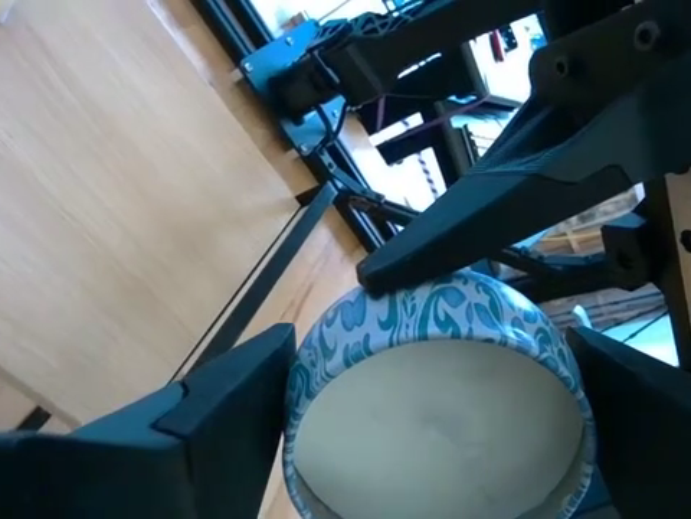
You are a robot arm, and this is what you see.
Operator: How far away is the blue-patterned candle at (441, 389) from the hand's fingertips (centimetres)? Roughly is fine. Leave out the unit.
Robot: 2
